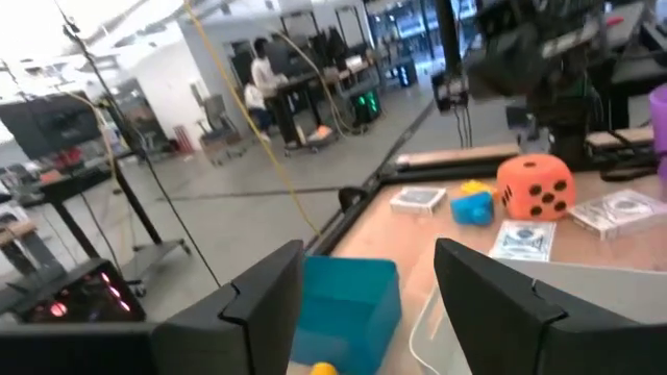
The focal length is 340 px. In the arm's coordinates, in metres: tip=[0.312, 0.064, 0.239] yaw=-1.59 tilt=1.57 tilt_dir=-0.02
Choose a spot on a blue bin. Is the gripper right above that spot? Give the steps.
Blue bin: pixel (349, 302)
Where the gripper would land: below the image
Offset right in the image ~ -0.060 m
Offset up in the image ~ 0.284 m
Image right, in the arm's axes = (cos(yaw), sin(yaw)) = (cos(-1.59), sin(-1.59)) = (-0.019, -1.000)
Image up, in the arm's axes = (-sin(yaw), cos(yaw)) = (1.000, -0.019)
Move = offset right * image right + offset up * image up = -0.060 * (-0.019, -1.000) + 0.284 * (1.000, -0.019) = (0.285, 0.055) m
Target = tip + move = (0.312, 0.064) + (0.285, 0.055) = (0.597, 0.119) m
Length of the move = sqrt(0.285**2 + 0.055**2) = 0.290 m
Lined up (within 0.02 m)? 0.290 >= 0.02, so no
